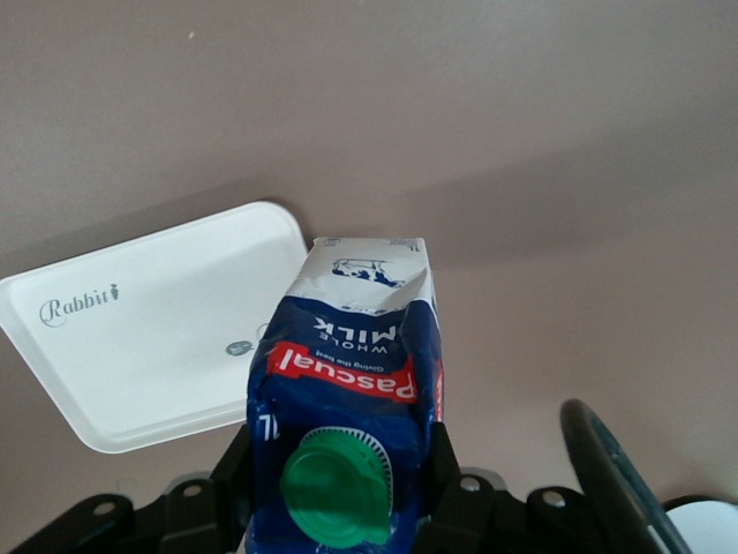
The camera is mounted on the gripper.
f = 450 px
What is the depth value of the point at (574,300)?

Somewhere near 46.3cm.

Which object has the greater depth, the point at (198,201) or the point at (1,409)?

The more distant is the point at (1,409).

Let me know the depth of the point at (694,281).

Somewhere near 46.1cm.

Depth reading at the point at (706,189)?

Roughly 42.4cm.

